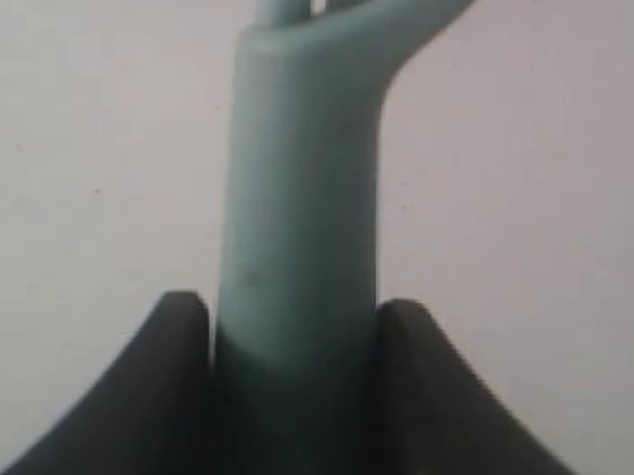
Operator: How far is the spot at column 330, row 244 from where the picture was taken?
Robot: Roughly 108 mm.
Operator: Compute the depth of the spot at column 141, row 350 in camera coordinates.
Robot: Roughly 100 mm.
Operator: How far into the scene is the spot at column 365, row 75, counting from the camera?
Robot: Roughly 109 mm.
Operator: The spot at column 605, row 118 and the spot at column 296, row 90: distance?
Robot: Roughly 258 mm.
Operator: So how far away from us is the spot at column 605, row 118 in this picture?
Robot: Roughly 339 mm.
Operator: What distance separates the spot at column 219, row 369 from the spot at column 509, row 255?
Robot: Roughly 240 mm.
